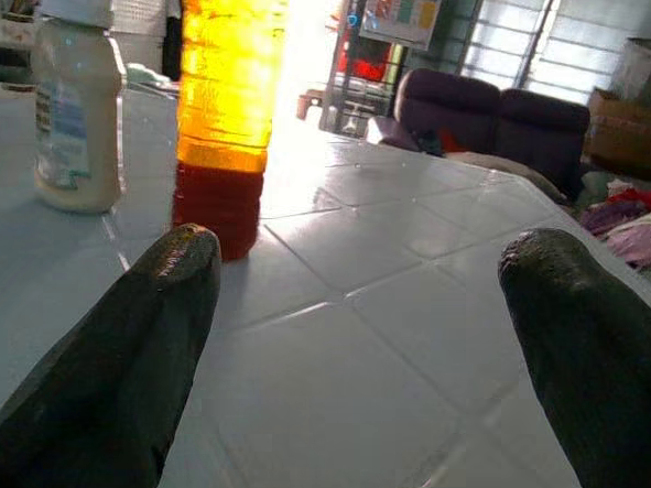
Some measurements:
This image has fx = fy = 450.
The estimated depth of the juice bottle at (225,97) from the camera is 243 mm.
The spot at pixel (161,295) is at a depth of 69 mm.
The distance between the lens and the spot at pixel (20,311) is 199 mm.
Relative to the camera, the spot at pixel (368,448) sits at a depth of 169 mm.
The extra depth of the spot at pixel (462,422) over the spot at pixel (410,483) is 32 mm.
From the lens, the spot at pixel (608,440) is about 67 mm away.
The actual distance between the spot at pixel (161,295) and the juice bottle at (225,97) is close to 198 mm.
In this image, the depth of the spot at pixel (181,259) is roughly 81 mm.
